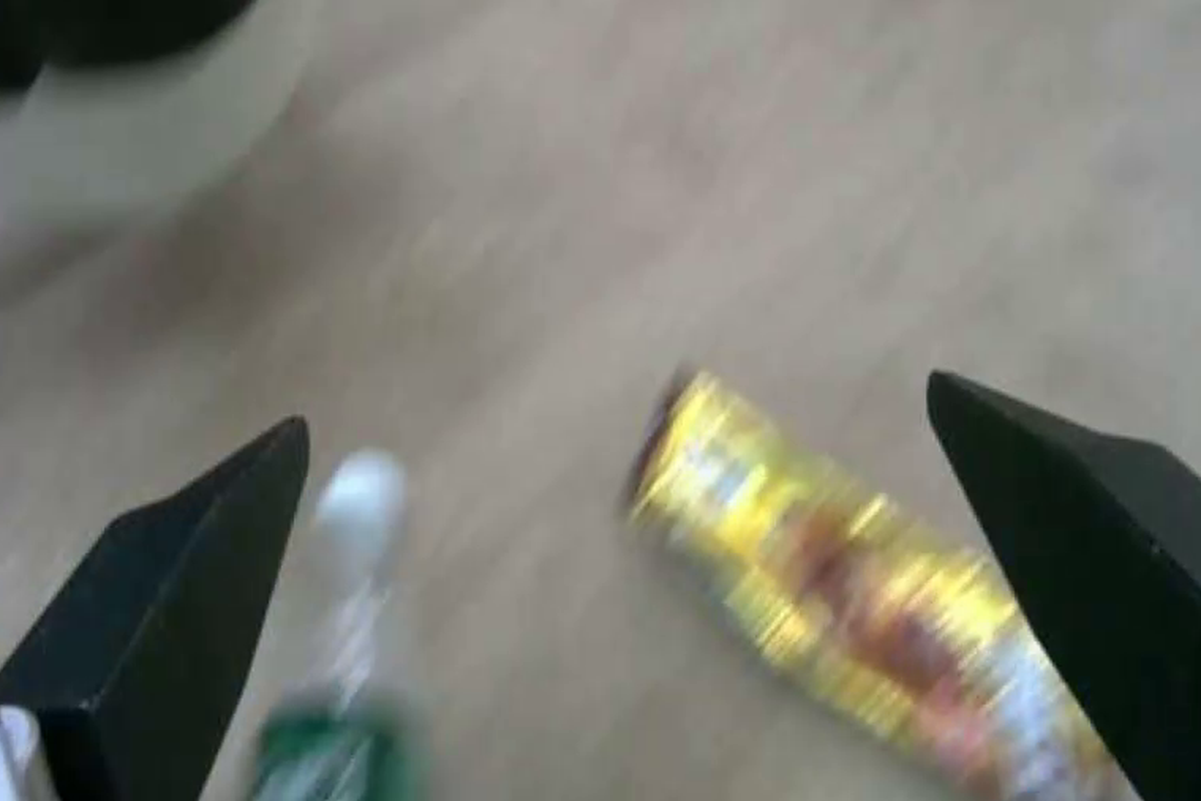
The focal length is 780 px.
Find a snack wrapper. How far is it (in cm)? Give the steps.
Position in the image: (888, 624)
Edge pixels: (833, 708), (943, 544)
Size in the image = √((943 - 833)² + (708 - 544)²) = 197 px
Real size ≈ 7.6 cm
Depth = focal length × real size / size in the image = 780 × 7.6 / 197 = 30.1 cm
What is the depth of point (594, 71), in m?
0.575
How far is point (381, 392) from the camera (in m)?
0.405
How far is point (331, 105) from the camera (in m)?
0.561
